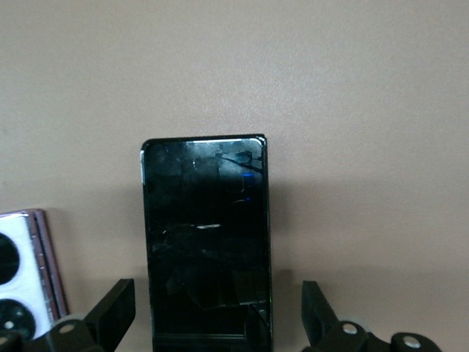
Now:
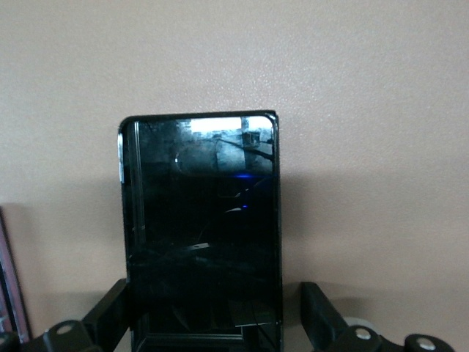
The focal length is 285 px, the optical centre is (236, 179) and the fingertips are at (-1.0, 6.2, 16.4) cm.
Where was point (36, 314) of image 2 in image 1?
[72, 296]
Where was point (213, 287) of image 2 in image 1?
[217, 272]
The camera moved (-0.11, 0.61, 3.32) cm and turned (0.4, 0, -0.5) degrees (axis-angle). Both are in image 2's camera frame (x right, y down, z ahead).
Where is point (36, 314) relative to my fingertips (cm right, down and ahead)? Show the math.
Match in image 1: (72, 296)
Lens distortion: small
Corrected for the turn = (72, 296) rotated by (-0.4, 0, 0.5) degrees = (71, 297)
Disparity in x = 71 - 36 = 35 px
Pixels from centre = 71 - 236 = -165 px
Depth = (focal length * move right - pixels from centre * move ahead) / disparity = (285 * (-0.11) - (-165) * 3.32) / 35 = (-31.35 - (-547.8)) / 35 = 516.45 / 35 = 14.8 cm
Right of the camera = (x - centre x) * depth / focal length = (36 - 236) * 14.8 / 285 = -10.4 cm
Down from the camera = (y - centre y) * depth / focal length = (314 - 179) * 14.8 / 285 = 7.0 cm
From the fingertips = (right, down, depth) - fingertips = (-10.4, 7.0, 14.8) - (-1.0, 6.2, 16.4) = (-9.4, 0.8, -1.6) cm
Between the fingers? no
